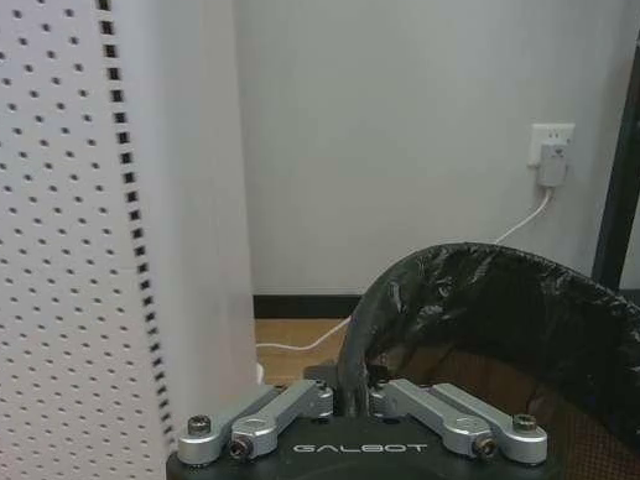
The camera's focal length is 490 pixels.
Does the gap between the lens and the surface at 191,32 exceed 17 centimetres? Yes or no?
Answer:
Yes
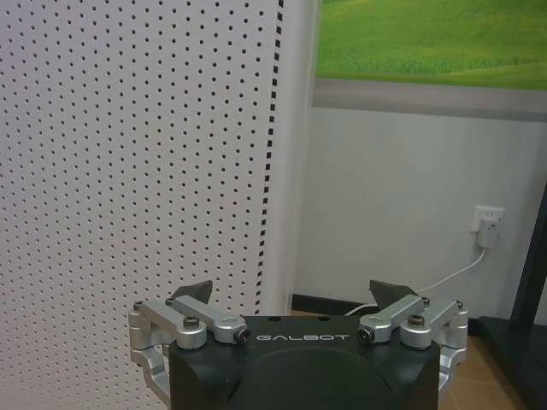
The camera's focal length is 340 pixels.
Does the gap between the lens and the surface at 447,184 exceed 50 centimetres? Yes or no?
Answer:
Yes
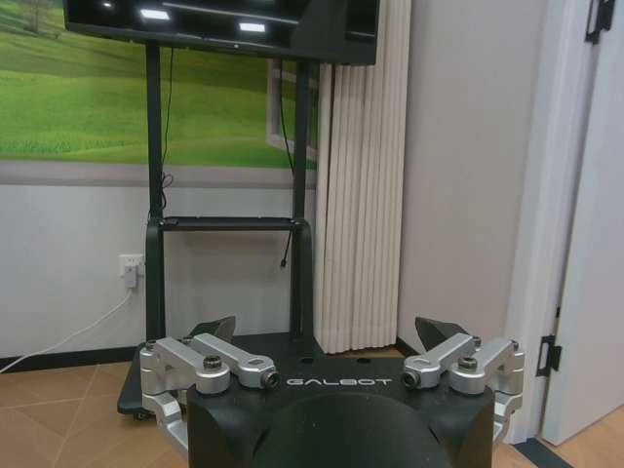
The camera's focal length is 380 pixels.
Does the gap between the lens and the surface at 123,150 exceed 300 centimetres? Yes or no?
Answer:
No
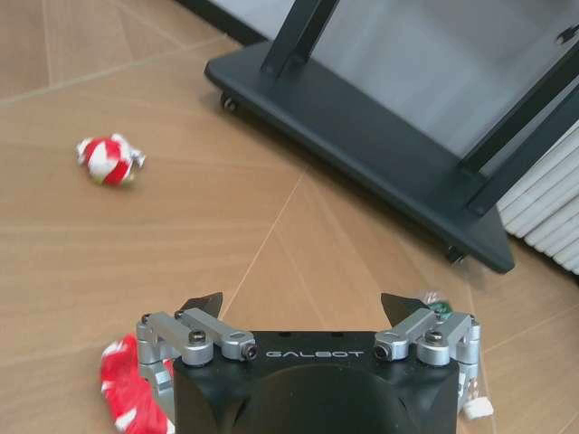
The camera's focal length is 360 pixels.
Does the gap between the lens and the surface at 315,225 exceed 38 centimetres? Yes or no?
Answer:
Yes
